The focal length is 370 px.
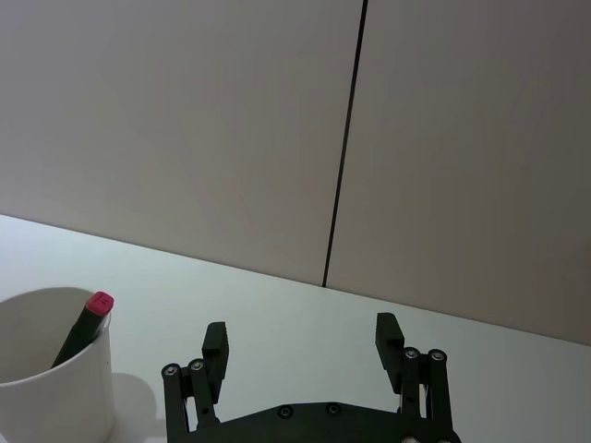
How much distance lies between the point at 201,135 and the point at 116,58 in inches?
4.82

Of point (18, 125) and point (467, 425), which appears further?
point (18, 125)

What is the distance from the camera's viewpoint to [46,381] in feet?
0.696

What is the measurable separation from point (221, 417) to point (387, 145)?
295 millimetres

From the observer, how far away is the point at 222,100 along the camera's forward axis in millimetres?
389

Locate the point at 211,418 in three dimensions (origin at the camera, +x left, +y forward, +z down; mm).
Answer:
(28, 127, 69)

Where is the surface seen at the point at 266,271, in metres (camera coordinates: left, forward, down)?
(0.035, 0.478, 0.066)

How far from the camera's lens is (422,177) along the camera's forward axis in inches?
14.56

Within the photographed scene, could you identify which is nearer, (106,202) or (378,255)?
(378,255)

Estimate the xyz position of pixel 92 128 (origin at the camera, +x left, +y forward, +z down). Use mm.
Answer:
(247, 446, -115)

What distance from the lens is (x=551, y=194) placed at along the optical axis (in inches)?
13.45

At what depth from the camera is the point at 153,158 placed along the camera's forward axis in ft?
1.456

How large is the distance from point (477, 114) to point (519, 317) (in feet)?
0.794

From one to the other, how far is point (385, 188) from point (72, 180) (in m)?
0.413

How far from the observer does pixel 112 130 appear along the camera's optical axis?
1.445ft

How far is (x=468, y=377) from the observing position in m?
0.361

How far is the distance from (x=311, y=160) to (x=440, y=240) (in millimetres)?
165

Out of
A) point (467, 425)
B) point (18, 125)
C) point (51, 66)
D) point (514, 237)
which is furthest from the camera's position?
point (18, 125)

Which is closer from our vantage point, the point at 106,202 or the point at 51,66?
the point at 51,66

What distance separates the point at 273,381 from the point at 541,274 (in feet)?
0.981

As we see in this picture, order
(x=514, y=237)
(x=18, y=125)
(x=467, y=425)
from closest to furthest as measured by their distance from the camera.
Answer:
(x=467, y=425)
(x=514, y=237)
(x=18, y=125)

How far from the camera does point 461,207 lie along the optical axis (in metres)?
0.373

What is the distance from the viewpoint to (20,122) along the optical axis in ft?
1.537
